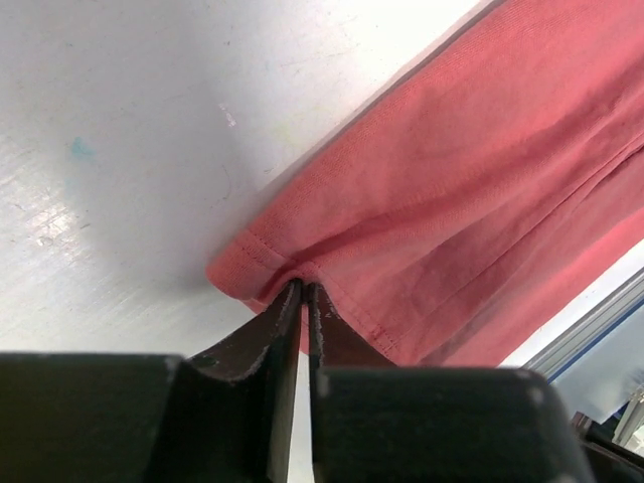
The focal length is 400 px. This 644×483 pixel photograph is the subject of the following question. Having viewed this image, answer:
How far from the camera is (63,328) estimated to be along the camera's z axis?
0.12 metres

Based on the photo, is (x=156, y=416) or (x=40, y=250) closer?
(x=156, y=416)

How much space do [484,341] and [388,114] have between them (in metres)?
0.19

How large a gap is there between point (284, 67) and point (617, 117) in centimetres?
17.0

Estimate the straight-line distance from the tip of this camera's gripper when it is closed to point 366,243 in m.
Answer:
0.03

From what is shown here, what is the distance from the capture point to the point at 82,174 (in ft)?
0.34

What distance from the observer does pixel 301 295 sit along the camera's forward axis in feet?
0.44

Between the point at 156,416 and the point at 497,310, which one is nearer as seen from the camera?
the point at 156,416

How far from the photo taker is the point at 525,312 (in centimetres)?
26.7

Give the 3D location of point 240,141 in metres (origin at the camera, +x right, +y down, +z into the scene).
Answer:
(-0.024, -0.031, 0.120)

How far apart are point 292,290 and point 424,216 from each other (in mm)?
67

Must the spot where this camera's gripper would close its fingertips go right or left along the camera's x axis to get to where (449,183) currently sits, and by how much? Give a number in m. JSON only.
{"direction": "right", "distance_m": 0.060}

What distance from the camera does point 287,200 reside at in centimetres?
13.3

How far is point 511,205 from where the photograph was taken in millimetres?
189

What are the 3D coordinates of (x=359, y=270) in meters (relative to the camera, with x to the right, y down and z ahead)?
(0.016, 0.011, 0.163)

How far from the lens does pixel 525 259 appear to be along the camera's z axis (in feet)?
0.70

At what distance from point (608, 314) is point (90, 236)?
0.46 meters

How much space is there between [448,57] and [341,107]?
4.1 cm

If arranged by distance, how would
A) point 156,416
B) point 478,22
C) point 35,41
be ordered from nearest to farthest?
point 156,416 < point 35,41 < point 478,22

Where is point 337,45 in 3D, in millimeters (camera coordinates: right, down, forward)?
(5, -60, 118)

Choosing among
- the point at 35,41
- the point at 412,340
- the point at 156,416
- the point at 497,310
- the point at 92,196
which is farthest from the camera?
the point at 497,310

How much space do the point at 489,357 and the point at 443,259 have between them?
0.13 metres

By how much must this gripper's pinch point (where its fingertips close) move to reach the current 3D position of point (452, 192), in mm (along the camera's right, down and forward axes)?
(61, -39, 16)

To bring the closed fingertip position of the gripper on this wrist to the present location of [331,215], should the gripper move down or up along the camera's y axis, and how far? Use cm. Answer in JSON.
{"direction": "up", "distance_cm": 2.8}

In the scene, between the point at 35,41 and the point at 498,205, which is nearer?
the point at 35,41

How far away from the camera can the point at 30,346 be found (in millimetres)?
123

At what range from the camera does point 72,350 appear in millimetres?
133
